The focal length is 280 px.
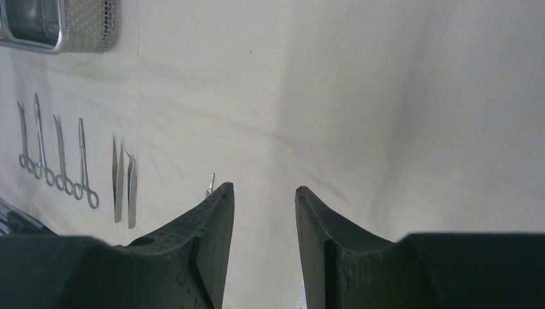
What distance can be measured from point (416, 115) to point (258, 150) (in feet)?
0.457

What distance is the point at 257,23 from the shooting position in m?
0.248

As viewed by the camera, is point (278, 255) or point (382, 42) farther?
point (278, 255)

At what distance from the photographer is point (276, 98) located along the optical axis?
253mm

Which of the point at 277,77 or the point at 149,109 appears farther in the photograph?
the point at 149,109

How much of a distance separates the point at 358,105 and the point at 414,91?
0.040 meters

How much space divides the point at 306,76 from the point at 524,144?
157 mm

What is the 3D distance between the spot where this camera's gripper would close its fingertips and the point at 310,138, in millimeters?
109

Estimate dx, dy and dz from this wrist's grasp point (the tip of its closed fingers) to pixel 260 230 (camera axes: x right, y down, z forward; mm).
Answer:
(-6, 58, 140)

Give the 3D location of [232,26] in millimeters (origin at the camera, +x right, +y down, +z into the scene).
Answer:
(-35, -124, 262)

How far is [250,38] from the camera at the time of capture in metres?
0.255

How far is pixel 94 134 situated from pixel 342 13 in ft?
1.227

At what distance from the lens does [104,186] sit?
1.357ft

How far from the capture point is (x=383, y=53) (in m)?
0.205

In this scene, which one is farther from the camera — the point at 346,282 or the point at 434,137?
the point at 434,137

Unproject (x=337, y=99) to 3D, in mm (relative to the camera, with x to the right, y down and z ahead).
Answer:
(55, -48, 227)

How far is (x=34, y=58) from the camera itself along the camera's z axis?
44.4cm

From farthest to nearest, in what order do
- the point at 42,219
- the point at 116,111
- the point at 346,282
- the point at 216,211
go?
1. the point at 42,219
2. the point at 116,111
3. the point at 216,211
4. the point at 346,282

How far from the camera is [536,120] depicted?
0.170m

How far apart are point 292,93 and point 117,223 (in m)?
0.338

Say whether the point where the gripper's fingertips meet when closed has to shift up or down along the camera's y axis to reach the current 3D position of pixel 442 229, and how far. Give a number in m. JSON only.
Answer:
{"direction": "down", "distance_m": 0.036}

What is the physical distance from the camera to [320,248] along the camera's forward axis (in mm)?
75

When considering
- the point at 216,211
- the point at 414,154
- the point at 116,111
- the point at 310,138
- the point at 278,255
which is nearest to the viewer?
the point at 216,211

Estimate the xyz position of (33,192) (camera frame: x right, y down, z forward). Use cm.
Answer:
(-45.9, 6.7, 53.5)

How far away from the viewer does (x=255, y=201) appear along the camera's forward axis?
0.285 metres

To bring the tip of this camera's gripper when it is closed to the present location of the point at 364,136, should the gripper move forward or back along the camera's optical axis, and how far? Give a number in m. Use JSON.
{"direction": "forward", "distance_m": 0.073}
